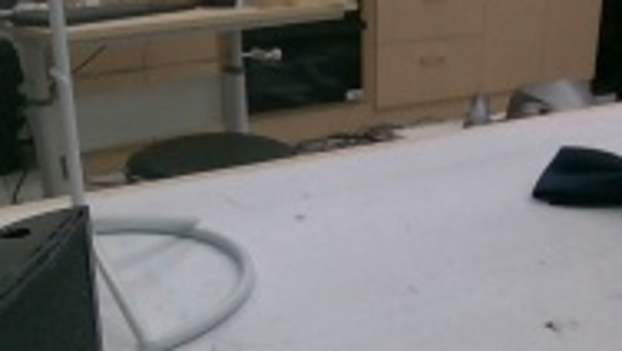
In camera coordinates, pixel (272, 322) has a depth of 0.28 meters.
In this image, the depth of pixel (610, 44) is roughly 3.56 meters.
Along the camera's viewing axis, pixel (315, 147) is 2.95 meters out.
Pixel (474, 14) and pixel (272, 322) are 3.14 meters apart.
